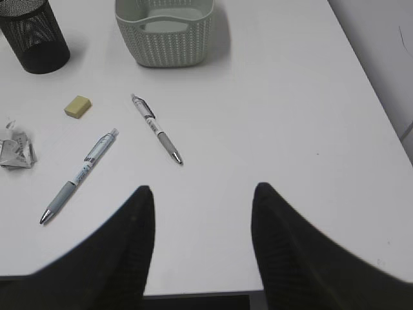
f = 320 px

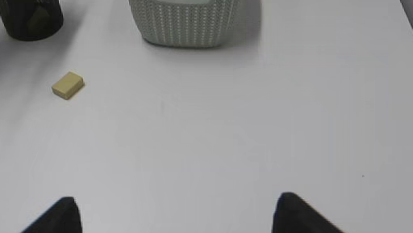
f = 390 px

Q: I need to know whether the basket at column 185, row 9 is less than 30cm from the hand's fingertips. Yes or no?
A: no
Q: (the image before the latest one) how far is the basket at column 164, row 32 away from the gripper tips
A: about 38.2cm
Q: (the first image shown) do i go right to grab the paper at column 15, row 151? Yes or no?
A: no
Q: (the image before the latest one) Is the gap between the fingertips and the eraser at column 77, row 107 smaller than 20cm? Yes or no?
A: no
